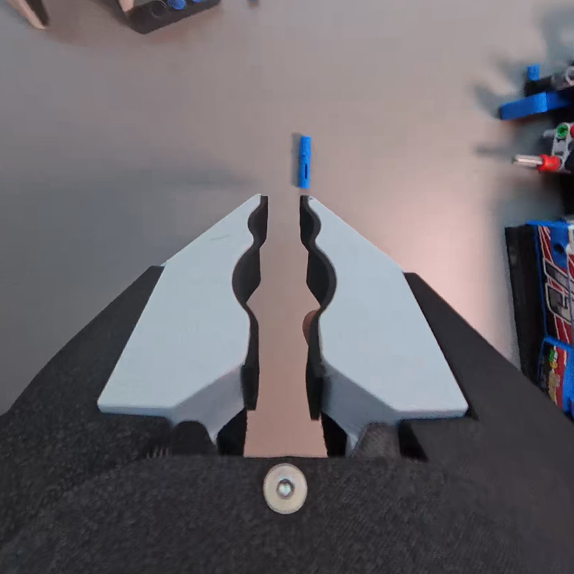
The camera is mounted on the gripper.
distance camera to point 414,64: 16.1 centimeters.
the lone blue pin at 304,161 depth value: 15.9 centimeters.
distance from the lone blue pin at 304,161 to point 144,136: 7.1 centimeters.
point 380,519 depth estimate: 5.2 centimeters.
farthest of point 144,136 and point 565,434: Point 144,136.
